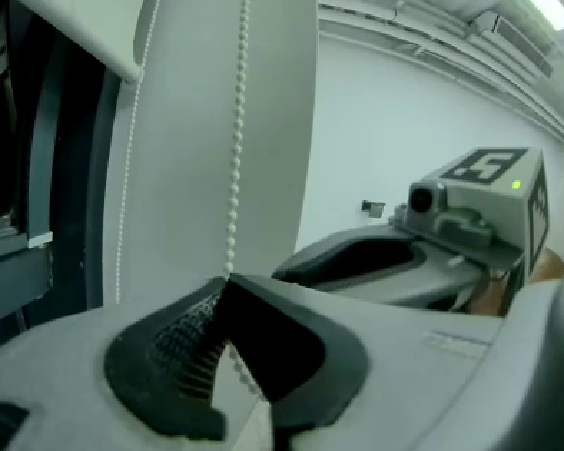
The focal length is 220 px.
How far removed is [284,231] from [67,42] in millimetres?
310

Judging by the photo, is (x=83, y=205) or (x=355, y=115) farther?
(x=355, y=115)

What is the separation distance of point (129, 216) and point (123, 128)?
0.349 feet

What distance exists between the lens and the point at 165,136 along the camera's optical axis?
19.4 cm

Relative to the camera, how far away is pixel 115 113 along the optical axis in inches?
6.77

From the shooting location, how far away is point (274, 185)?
22.7 cm

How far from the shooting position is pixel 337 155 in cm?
173.9

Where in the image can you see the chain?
[241,98]

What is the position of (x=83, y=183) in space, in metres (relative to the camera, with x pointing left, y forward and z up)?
(0.199, 0.157, 0.034)

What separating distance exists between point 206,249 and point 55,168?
19.8 cm

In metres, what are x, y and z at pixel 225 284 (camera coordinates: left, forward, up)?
(0.027, 0.107, -0.030)

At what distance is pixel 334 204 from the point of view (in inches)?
71.99

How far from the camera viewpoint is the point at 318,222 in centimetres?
183.6

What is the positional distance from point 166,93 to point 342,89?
6.073 feet

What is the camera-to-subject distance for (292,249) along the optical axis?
245mm

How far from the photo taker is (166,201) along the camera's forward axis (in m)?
0.211

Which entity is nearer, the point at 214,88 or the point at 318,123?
the point at 214,88

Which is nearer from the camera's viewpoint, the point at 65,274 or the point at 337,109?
the point at 65,274
